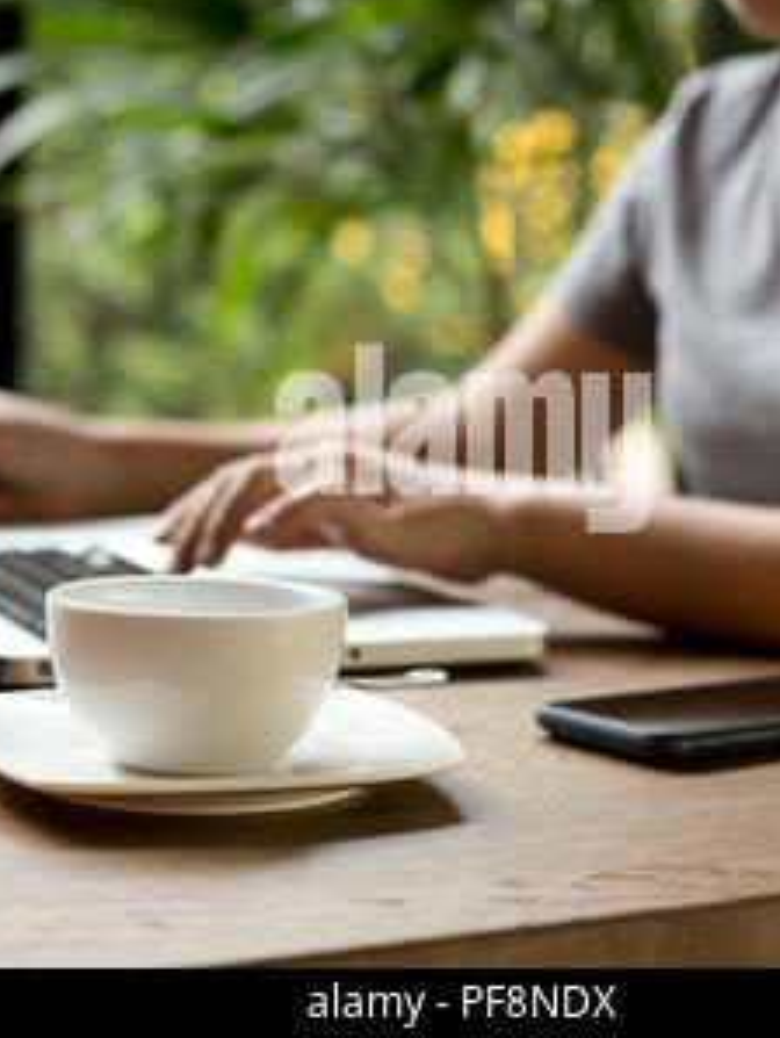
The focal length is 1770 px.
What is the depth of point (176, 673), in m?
0.565
